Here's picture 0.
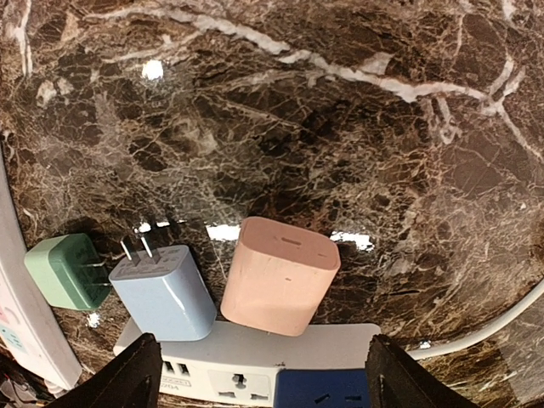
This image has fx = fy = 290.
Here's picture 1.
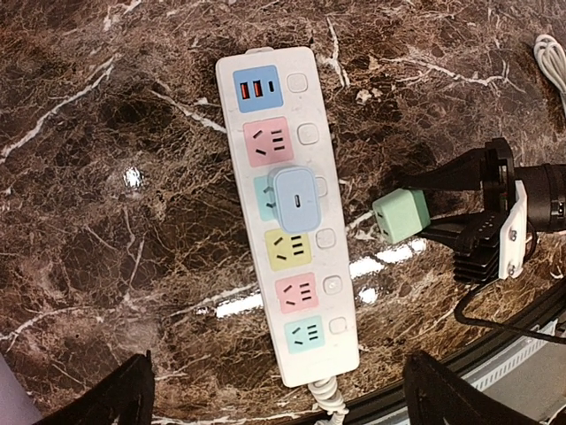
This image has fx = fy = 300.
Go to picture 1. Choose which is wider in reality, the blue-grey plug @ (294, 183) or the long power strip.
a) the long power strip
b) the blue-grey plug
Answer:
a
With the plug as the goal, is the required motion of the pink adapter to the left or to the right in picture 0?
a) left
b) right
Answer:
a
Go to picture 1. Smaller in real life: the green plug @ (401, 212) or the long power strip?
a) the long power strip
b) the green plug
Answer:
b
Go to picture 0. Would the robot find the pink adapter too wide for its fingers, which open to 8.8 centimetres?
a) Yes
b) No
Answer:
b
